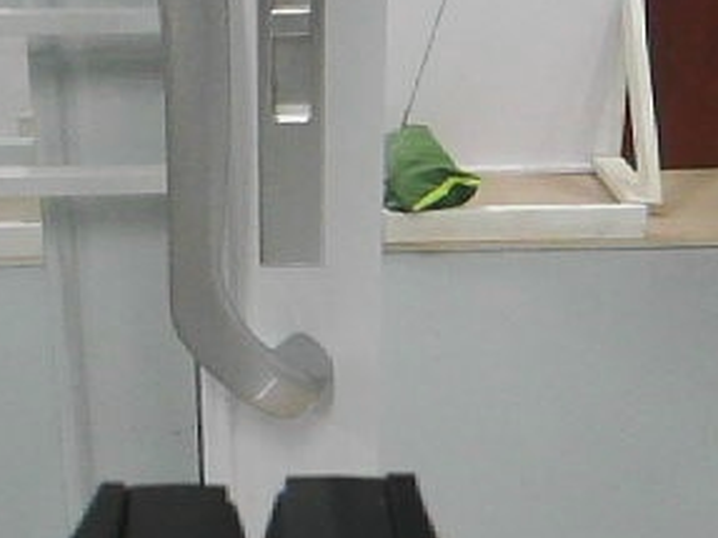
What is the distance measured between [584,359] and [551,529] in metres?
0.63

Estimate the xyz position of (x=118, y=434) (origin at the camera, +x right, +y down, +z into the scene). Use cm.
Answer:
(-10.9, 7.5, 55.3)

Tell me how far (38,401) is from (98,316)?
0.248 ft

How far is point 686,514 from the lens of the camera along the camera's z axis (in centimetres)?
185.7

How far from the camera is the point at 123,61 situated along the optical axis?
48.8cm

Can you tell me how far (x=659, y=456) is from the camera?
2007 mm

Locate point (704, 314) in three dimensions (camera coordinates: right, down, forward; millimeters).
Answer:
(696, 92, 2603)

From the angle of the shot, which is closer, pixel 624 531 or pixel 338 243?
pixel 338 243

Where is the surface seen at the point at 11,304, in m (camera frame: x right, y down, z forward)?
(-0.154, 0.016, 0.538)

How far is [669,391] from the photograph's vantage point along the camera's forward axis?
7.378 feet

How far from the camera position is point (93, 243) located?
0.51 meters

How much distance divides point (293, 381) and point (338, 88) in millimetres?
117

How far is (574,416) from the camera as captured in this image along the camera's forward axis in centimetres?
216.0

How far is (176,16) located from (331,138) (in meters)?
0.08

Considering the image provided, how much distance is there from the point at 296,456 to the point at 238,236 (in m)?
0.11

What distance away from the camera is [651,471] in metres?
1.97

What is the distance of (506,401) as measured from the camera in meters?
2.21

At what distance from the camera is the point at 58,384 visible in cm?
54.9

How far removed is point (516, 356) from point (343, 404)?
189.0 centimetres

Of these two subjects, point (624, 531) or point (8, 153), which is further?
point (624, 531)
